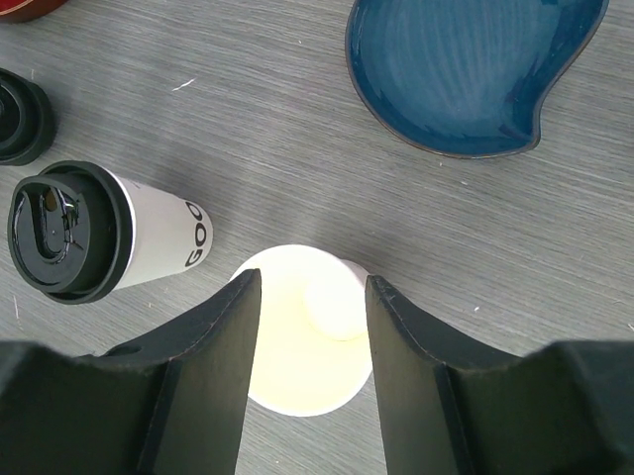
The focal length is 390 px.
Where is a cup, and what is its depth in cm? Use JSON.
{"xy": [93, 233], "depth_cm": 21.4}
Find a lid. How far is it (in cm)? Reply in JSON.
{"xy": [62, 225], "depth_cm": 22.4}
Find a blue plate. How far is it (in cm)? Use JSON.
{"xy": [457, 74], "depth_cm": 27.3}
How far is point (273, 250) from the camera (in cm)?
20.3
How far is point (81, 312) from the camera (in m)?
0.378
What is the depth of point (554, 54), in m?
0.241
